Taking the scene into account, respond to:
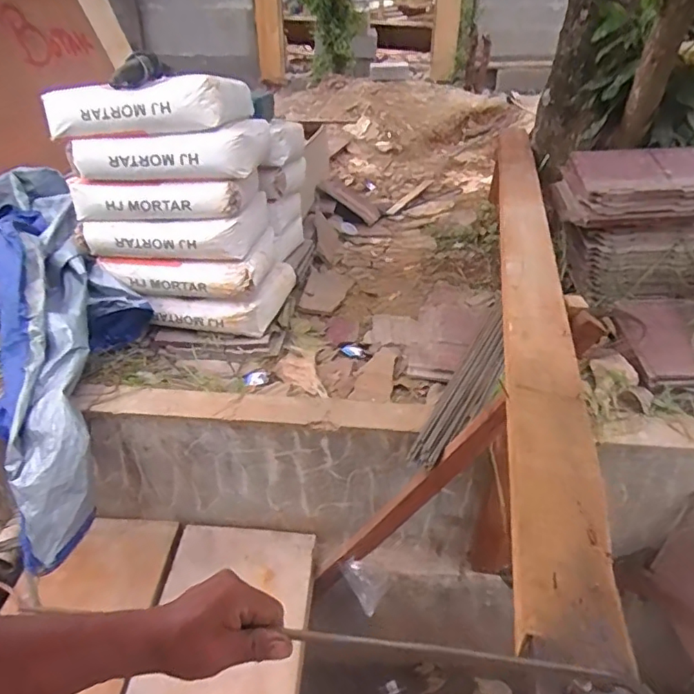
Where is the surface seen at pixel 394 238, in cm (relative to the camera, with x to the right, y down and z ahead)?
(21.7, -50.5, 253.4)

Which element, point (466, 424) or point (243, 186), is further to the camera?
point (243, 186)

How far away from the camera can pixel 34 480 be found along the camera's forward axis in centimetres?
126.0

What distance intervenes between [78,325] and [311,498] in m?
0.837

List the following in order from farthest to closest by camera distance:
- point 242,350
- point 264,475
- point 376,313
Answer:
point 376,313, point 242,350, point 264,475

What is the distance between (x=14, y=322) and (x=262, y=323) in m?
0.691

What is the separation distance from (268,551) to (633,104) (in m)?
1.756

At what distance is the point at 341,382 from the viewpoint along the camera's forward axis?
5.345 ft

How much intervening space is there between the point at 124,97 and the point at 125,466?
3.333 ft

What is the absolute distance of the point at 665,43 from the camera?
1522 millimetres

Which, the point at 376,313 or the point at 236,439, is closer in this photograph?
the point at 236,439

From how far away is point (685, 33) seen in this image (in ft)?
4.914

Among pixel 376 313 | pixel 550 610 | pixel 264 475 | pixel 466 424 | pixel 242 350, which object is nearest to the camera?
pixel 550 610

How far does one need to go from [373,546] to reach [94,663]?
115.6 centimetres

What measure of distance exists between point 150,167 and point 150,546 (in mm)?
1106

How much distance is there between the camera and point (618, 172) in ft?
5.530

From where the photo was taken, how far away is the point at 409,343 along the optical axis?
1.782m

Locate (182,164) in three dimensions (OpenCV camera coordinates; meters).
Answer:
(-0.456, -0.505, 1.494)

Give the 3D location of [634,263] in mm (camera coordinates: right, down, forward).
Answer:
(911, -267, 1759)

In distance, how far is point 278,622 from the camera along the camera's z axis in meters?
0.448

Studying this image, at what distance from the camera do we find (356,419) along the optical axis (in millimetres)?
1471

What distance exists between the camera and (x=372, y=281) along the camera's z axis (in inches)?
85.00

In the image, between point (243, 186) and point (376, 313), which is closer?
point (243, 186)
